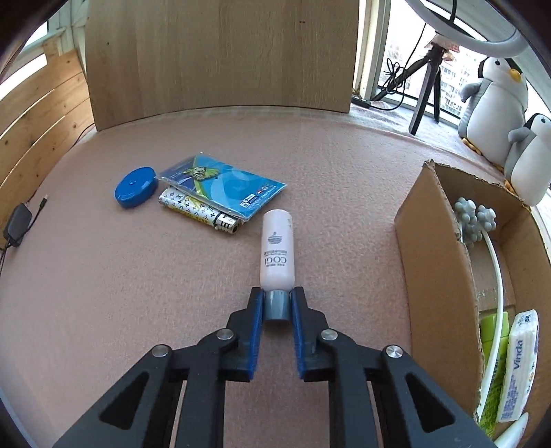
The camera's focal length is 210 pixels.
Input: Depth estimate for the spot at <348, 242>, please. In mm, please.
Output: 143 mm
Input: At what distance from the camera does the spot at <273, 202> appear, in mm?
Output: 163 mm
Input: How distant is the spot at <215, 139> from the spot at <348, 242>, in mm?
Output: 184 mm
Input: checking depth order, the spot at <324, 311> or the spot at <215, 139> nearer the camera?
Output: the spot at <324, 311>
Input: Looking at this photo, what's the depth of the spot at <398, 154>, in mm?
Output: 211 mm
